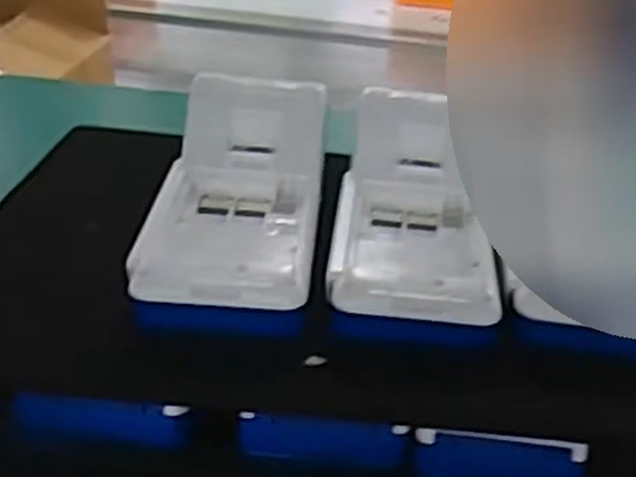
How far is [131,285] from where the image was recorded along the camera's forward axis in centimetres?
37.5

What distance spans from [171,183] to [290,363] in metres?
0.135

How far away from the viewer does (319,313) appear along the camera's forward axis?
1.218ft

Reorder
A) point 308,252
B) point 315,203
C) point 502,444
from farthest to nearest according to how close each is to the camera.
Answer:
point 315,203 → point 308,252 → point 502,444

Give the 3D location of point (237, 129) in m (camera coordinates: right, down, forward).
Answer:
(-0.043, -0.059, 0.476)

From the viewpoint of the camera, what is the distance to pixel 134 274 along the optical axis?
1.246 feet

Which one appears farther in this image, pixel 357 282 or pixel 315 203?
pixel 315 203

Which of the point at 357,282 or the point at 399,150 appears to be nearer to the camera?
the point at 357,282

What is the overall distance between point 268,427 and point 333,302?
0.210 feet

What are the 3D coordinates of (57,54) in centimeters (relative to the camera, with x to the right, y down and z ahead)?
(-58.2, -41.1, 202.3)

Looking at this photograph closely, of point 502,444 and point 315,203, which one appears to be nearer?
point 502,444

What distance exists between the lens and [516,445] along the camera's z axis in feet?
1.176

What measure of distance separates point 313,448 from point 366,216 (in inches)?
5.33

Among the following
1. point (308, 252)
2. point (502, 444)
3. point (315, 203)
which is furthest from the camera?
point (315, 203)

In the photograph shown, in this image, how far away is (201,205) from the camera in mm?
467

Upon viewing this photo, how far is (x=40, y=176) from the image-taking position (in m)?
0.517

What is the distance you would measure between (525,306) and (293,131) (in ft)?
0.563

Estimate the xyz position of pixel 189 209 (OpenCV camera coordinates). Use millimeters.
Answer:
(-65, -14, 446)

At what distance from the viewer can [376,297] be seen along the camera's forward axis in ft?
1.217

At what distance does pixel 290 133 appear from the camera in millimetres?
476

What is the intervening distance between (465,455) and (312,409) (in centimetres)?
7.2

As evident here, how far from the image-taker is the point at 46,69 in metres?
1.948

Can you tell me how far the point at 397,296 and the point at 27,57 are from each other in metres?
1.807
